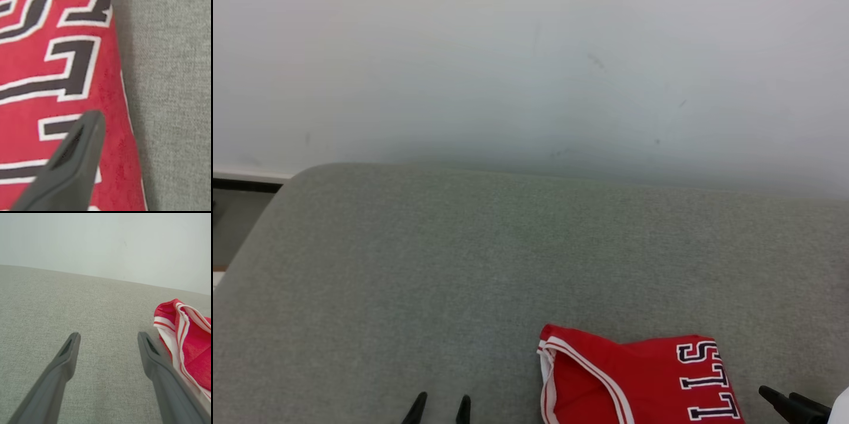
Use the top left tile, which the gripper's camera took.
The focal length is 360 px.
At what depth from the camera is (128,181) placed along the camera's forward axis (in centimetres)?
14.2

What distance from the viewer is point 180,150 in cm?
14.6

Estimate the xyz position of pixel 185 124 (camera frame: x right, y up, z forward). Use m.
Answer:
(0.033, -0.008, 0.146)

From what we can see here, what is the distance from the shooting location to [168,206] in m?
0.15

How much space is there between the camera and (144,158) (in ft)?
0.51

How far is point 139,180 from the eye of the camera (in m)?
0.15

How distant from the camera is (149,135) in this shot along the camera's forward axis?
155 millimetres

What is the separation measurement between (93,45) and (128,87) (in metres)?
0.03

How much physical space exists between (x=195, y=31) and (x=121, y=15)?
1.61 inches

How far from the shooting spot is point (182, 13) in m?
0.15

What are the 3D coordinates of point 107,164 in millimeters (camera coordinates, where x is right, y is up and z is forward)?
(1, -22, 138)

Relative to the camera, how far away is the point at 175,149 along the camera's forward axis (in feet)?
0.48

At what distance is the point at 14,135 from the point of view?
0.501 ft

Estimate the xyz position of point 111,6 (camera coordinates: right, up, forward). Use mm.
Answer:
(3, 44, 160)

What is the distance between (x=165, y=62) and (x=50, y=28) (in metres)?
0.05
